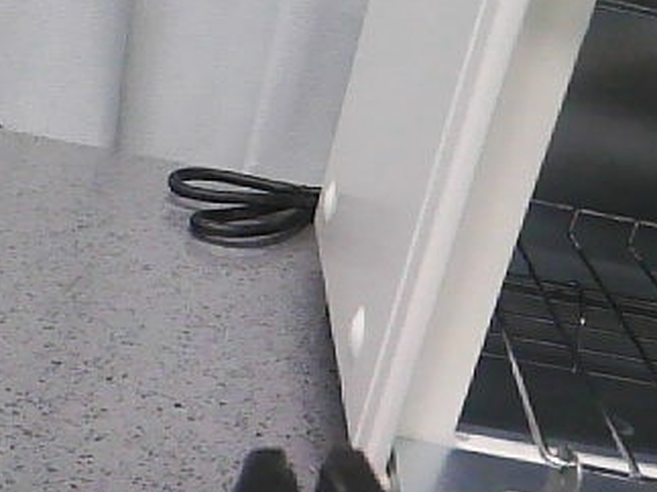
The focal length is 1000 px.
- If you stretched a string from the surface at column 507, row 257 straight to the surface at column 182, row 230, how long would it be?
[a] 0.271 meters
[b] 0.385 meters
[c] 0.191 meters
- a
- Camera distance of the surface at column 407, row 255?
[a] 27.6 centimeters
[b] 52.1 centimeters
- a
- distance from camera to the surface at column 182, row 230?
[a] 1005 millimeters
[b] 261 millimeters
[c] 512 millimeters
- c
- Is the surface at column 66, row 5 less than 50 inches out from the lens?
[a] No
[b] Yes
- b
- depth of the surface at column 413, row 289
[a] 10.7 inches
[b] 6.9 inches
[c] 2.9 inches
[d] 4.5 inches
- a
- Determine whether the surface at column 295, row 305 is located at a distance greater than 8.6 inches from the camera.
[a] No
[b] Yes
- b
